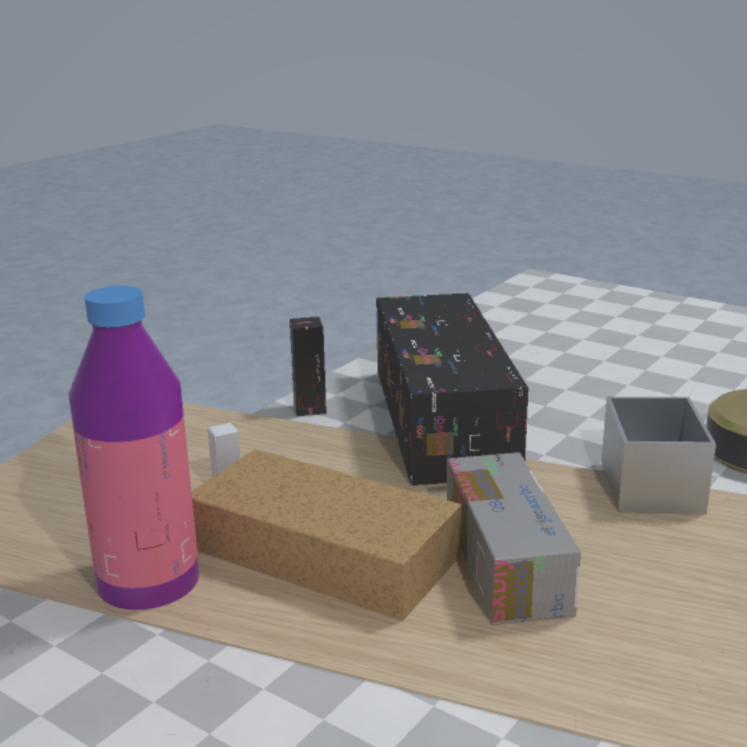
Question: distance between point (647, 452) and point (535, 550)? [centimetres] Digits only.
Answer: 14.0

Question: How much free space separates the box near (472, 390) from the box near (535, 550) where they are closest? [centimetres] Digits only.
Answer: 4.2

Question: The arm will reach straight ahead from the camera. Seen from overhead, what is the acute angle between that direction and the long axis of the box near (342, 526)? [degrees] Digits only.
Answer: 59

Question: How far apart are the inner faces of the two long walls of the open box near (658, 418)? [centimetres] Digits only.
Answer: 5.3

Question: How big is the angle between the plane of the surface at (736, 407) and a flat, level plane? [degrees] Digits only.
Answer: 0

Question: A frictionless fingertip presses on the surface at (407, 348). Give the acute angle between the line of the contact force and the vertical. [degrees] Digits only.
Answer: 0

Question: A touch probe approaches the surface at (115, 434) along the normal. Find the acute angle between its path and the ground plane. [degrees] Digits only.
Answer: 0

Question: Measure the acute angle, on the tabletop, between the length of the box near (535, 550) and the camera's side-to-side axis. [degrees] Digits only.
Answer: 81

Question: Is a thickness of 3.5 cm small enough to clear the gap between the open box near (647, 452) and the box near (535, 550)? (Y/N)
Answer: Y.

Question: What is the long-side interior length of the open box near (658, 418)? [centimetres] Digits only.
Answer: 6.8

